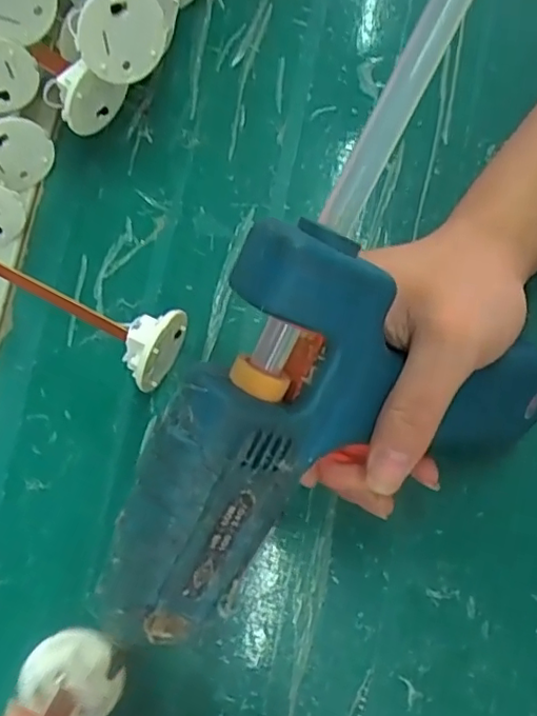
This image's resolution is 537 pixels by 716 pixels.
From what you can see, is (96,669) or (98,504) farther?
(98,504)

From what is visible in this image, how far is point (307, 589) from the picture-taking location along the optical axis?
278 millimetres

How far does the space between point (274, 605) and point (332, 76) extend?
0.270 meters

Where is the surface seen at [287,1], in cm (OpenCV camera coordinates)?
(1.1, -19.8, 36.1)

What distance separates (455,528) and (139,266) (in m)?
0.196

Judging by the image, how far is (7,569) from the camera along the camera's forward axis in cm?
27.9

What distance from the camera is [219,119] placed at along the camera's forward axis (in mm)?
340

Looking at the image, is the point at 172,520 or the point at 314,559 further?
the point at 314,559

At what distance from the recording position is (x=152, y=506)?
0.200 metres

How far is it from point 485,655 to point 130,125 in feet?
1.019

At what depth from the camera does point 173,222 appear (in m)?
0.324

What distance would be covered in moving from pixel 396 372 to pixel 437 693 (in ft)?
0.489

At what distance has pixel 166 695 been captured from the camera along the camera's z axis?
0.861 ft

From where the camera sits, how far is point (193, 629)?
0.723 feet

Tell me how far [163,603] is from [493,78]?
313 mm

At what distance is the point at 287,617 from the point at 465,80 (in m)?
0.288

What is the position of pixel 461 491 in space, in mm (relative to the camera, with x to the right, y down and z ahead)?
(89, 61, 287)

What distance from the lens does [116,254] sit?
31.9 cm

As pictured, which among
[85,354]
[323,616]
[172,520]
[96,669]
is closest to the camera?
[172,520]

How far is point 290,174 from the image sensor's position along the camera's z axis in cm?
33.0

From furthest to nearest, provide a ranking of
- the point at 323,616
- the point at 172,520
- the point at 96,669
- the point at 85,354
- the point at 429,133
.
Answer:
the point at 429,133, the point at 85,354, the point at 323,616, the point at 96,669, the point at 172,520

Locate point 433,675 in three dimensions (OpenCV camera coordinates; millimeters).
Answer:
(72, 138, 268)

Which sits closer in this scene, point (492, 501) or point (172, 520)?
point (172, 520)
